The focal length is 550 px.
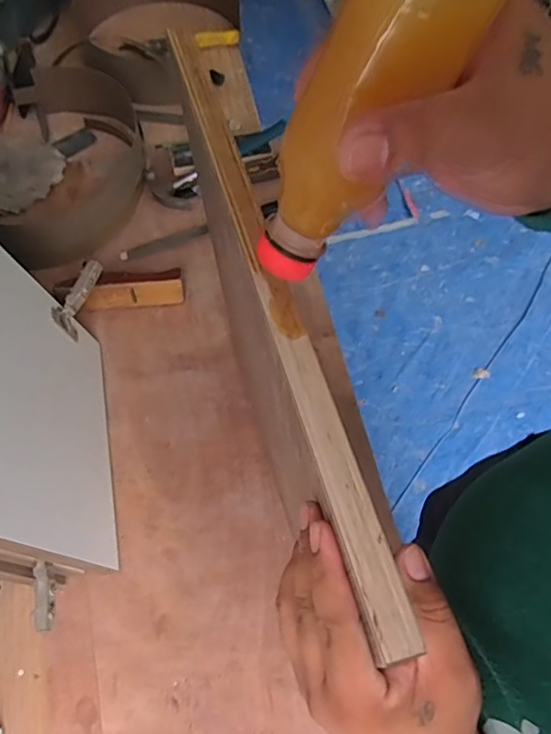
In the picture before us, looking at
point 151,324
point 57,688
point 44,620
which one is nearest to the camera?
point 44,620

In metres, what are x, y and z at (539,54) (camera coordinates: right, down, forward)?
(0.096, -0.113, 0.231)

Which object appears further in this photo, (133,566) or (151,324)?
(151,324)

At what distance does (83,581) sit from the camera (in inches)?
25.10

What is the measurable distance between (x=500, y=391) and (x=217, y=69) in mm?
1027

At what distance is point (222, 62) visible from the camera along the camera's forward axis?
1.156 m

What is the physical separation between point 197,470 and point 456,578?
0.460 metres

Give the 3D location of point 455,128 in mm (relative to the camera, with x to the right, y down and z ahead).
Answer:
(64, -84, 220)

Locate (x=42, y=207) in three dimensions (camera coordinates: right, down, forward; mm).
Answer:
(-396, -265, 944)

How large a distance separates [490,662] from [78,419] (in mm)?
583

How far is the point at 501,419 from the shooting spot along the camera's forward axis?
1479 millimetres

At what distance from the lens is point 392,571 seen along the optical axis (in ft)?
0.779

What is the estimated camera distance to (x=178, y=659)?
0.603m

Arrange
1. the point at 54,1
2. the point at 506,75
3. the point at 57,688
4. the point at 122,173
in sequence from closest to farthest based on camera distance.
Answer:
the point at 506,75, the point at 57,688, the point at 122,173, the point at 54,1

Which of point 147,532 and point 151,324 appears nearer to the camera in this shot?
point 147,532

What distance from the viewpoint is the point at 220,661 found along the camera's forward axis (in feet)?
1.998

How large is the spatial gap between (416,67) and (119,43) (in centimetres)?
106.6

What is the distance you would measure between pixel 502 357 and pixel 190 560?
3.950 ft

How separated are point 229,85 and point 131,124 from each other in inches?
7.96

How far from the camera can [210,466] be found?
29.04 inches

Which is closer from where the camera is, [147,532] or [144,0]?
[147,532]

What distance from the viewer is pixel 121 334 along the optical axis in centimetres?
83.4

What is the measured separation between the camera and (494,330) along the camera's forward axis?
1651mm
